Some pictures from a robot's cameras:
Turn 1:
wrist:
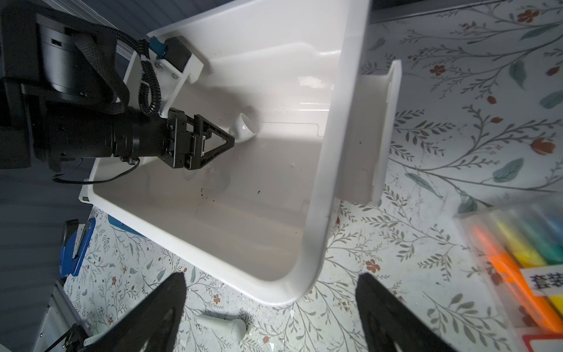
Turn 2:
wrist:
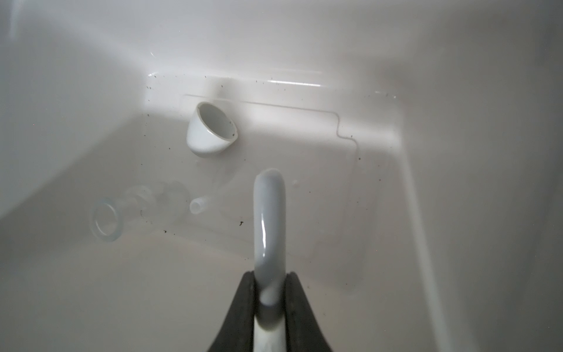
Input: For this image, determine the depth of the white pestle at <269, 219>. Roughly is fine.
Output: approximately 0.08 m
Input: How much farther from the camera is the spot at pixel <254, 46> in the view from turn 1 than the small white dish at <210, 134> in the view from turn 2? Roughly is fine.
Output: 0.07 m
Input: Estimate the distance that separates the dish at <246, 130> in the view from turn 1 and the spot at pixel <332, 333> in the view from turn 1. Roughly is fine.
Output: approximately 0.30 m
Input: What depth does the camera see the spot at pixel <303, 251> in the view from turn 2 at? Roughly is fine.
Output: approximately 0.20 m
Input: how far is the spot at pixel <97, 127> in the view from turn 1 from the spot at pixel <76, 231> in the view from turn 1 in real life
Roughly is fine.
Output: approximately 0.55 m
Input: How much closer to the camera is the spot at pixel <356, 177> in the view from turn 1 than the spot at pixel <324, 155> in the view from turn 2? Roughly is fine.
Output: 0.04 m
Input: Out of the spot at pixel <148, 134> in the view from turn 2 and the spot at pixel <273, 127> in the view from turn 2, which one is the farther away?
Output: the spot at pixel <148, 134> in the view from turn 2
